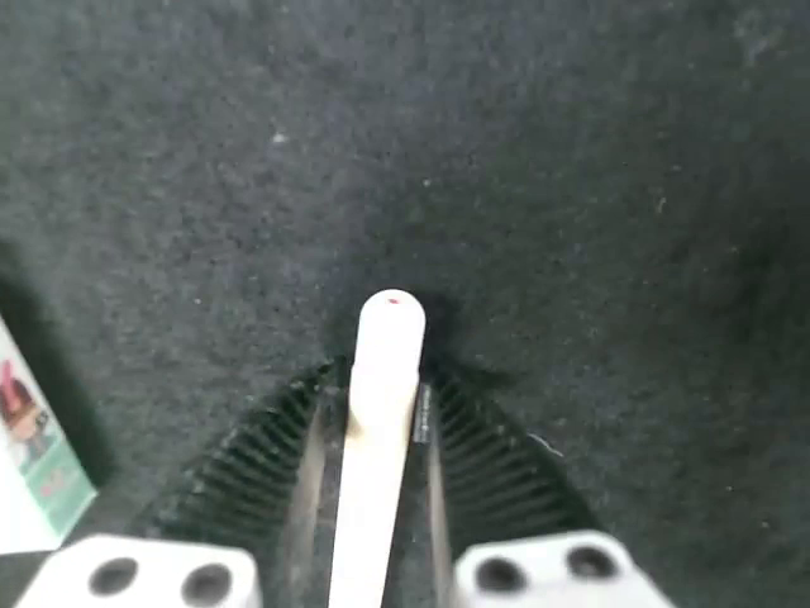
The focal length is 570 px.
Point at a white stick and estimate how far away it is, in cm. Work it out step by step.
Position in the image: (392, 317)
Edges: (345, 446), (405, 454)
Size in pixels = √((405 − 345)² + (454 − 446)²) = 61 px
Actual size ≈ 1.4 cm
Depth = focal length × actual size / size in pixels = 570 × 1.4 / 61 = 13.1 cm
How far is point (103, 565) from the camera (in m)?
0.075
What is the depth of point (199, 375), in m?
0.139
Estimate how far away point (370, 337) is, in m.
0.122
